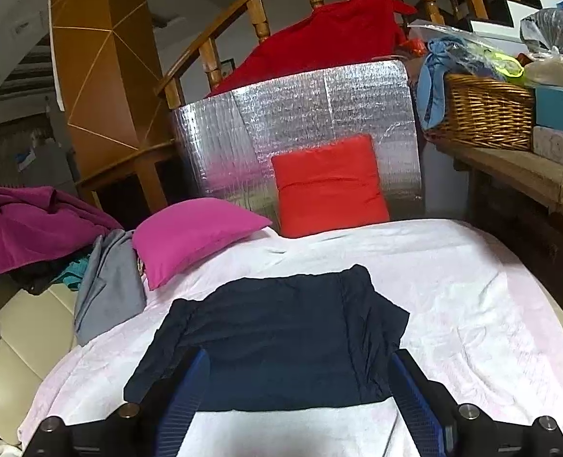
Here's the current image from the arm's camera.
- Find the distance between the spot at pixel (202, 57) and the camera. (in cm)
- 113.9 centimeters
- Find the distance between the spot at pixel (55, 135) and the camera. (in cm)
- 365.0 centimeters
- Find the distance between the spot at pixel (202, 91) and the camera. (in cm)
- 127.2 centimeters
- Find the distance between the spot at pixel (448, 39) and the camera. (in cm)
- 61.0 centimeters
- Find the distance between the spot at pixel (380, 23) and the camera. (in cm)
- 92.1 centimeters
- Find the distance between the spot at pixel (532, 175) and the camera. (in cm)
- 43.4 centimeters
